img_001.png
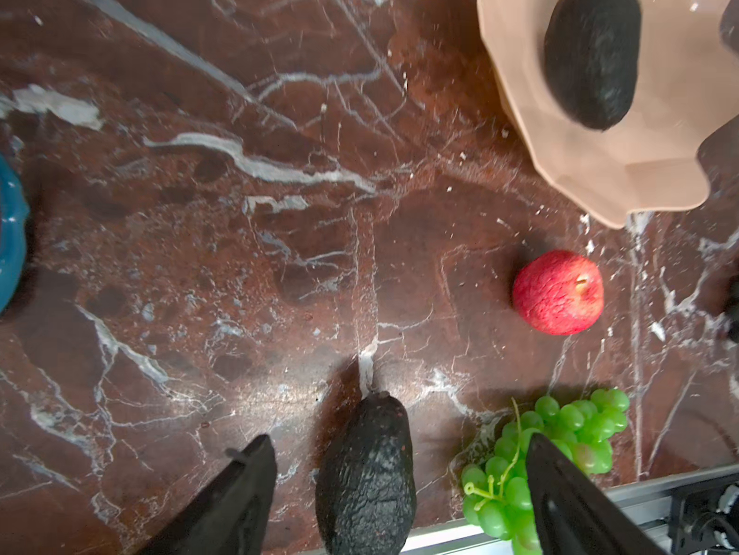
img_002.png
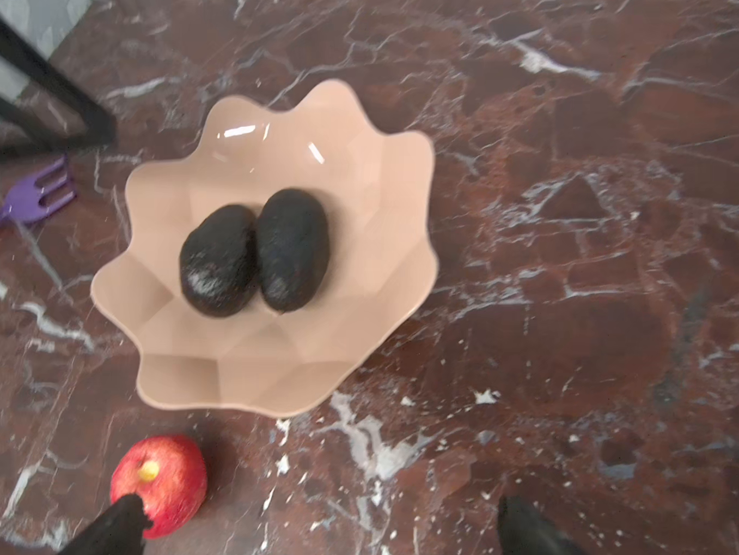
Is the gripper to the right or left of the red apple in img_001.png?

left

